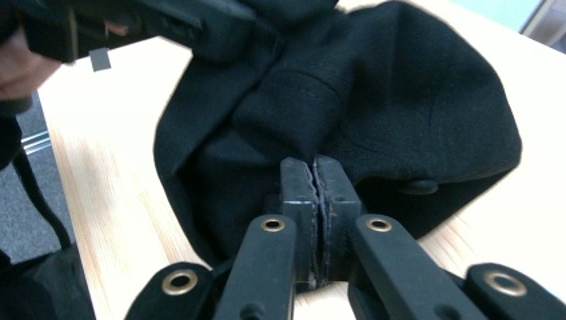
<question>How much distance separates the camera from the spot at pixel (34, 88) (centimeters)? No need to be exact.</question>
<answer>The depth is 15 centimeters.</answer>
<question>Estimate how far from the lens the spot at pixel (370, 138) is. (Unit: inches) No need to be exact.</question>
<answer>The depth is 5 inches.</answer>
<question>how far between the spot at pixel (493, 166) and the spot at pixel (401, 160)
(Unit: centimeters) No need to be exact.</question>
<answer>About 6 centimeters, straight-line.</answer>
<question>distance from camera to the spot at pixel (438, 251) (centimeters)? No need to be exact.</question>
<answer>Close to 22 centimeters.</answer>
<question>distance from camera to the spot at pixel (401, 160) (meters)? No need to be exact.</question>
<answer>The spot at pixel (401, 160) sits about 0.12 meters away.</answer>
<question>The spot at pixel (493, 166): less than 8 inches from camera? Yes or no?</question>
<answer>Yes.</answer>
